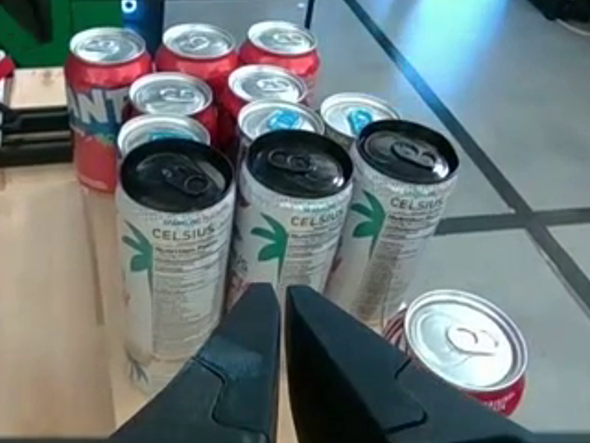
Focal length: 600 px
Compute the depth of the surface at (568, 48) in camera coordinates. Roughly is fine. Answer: 10 ft
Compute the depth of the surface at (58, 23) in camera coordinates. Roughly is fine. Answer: 5 ft
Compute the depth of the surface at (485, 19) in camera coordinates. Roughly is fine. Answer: 10 ft
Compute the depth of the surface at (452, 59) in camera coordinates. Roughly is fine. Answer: 9 ft
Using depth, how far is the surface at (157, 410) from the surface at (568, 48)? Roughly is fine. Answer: 11 ft
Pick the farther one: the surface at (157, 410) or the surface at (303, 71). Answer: the surface at (303, 71)
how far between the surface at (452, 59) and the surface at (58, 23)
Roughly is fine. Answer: 6 ft
